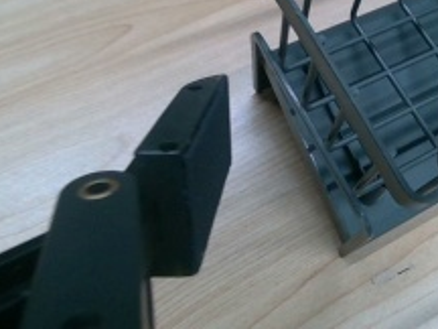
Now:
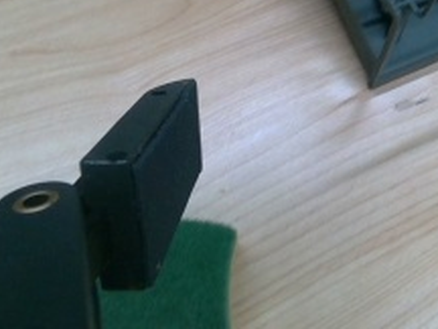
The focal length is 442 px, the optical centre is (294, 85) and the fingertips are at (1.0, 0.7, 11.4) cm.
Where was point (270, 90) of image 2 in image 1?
[220, 266]
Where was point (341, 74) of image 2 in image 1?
[307, 236]
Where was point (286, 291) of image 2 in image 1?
out of view
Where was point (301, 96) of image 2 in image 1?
[257, 272]
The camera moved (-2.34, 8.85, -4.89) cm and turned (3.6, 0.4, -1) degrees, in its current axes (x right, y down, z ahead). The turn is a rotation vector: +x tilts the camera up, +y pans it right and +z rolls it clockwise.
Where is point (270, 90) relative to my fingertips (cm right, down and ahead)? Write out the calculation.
Same point in image 1: (220, 266)
Lens distortion: small
With the camera's turn undone = (220, 266) rotated by (-3.6, -0.4, 1) degrees = (211, 298)
Shift in y = 298 - 90 = 208 px
Pixels from centre = 298 - 85 = 213 px
Depth = (focal length * move down - pixels from centre * move ahead) / shift = (442 * 8.85 - 213 * (-4.89)) / 208 = (3911.7 - (-1041.57)) / 208 = 4953.27 / 208 = 23.8 cm
Right of the camera = (x - centre x) * depth / focal length = (270 - 294) * 23.8 / 442 = -1.3 cm
Down from the camera = (y - centre y) * depth / focal length = (90 - 85) * 23.8 / 442 = 0.3 cm
Offset = (right, down, depth) - fingertips = (-1.3, 0.3, 23.8) - (1.0, 0.7, 11.4) = (-2.3, -0.4, 12.4) cm
Would closing now pinch that exact spot? no
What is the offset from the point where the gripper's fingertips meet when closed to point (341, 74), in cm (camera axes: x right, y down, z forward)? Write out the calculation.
Same point in image 1: (307, 236)
Lens distortion: small
With the camera's turn undone = (307, 236) rotated by (-3.6, -0.4, 1) degrees = (301, 268)
Shift in y = 268 - 74 = 194 px
Pixels from centre = 268 - 85 = 183 px
Depth = (focal length * move down - pixels from centre * move ahead) / shift = (442 * 8.85 - 183 * (-4.89)) / 194 = (3911.7 - (-894.87)) / 194 = 4806.57 / 194 = 24.8 cm
Right of the camera = (x - centre x) * depth / focal length = (341 - 294) * 24.8 / 442 = 2.6 cm
Down from the camera = (y - centre y) * depth / focal length = (74 - 85) * 24.8 / 442 = -0.6 cm
Offset = (right, down, depth) - fingertips = (2.6, -0.6, 24.8) - (1.0, 0.7, 11.4) = (1.6, -1.3, 13.4) cm
Would closing now pinch that exact spot? no
